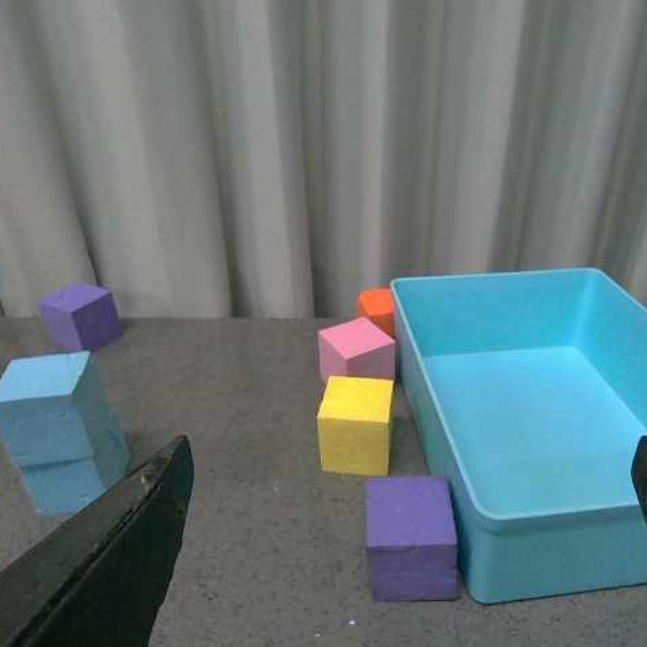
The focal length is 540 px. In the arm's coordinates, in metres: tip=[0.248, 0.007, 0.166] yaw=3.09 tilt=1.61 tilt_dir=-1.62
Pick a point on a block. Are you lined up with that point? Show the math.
Block: pixel (409, 511)
Spot straight below the gripper: below the image
Error right in the image ≈ 0.020 m
Error up in the image ≈ 0.184 m
Image right, in the arm's axes = (cos(yaw), sin(yaw)) = (cos(3.09), sin(3.09)) = (-0.999, 0.052)
Image up, in the arm's axes = (-sin(yaw), cos(yaw)) = (-0.052, -0.999)
Move = error right × image right + error up × image up = 0.020 × (-0.999, 0.052) + 0.184 × (-0.052, -0.999) = (-0.030, -0.183) m
New position = tip + move = (0.248, 0.007) + (-0.030, -0.183) = (0.218, -0.176) m
Length of the move = √((-0.030)² + (-0.183)²) = 0.185 m
Lined up (within 0.02 m)? 0.185 ≥ 0.02, so no
